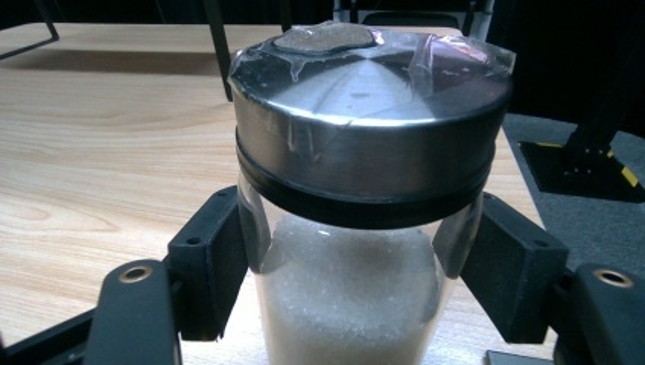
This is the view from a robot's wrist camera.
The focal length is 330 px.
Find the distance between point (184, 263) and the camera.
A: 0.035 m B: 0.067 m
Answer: B: 0.067 m
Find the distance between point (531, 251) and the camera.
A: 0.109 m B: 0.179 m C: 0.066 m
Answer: C: 0.066 m
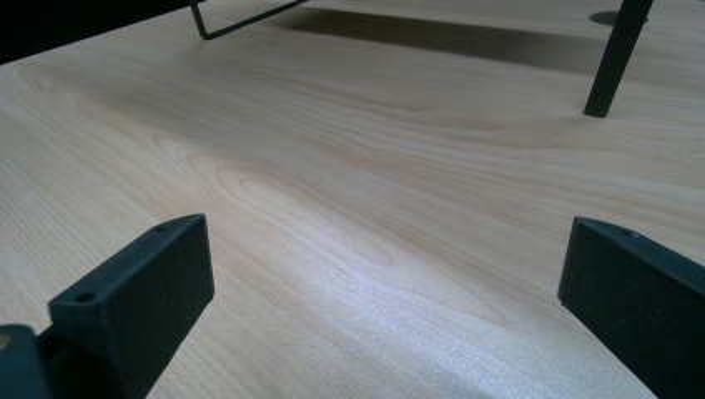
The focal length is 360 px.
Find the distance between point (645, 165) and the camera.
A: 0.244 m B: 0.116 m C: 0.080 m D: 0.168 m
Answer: A: 0.244 m
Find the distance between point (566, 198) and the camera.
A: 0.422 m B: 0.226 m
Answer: B: 0.226 m
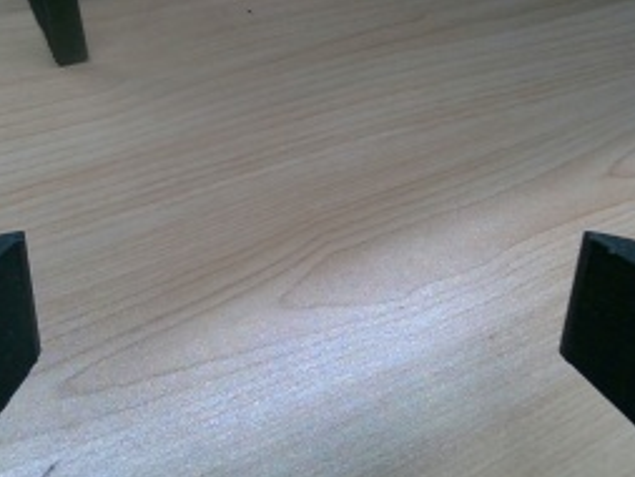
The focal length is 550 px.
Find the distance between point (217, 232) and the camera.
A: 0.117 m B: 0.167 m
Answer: B: 0.167 m
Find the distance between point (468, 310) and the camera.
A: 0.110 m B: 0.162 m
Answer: B: 0.162 m
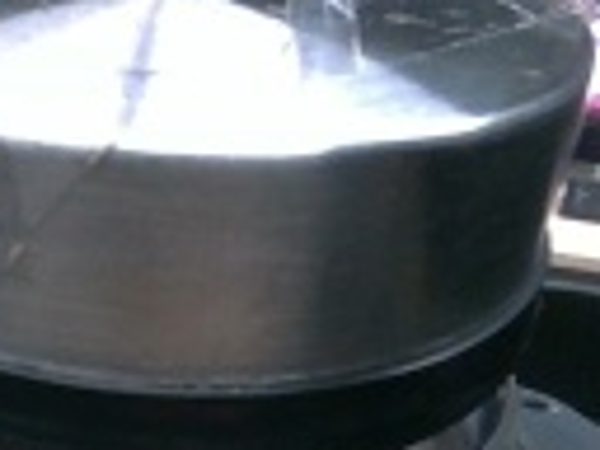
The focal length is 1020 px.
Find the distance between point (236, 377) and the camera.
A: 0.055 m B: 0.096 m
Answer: A: 0.055 m
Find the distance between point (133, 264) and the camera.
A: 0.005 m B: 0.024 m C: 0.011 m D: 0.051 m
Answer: D: 0.051 m
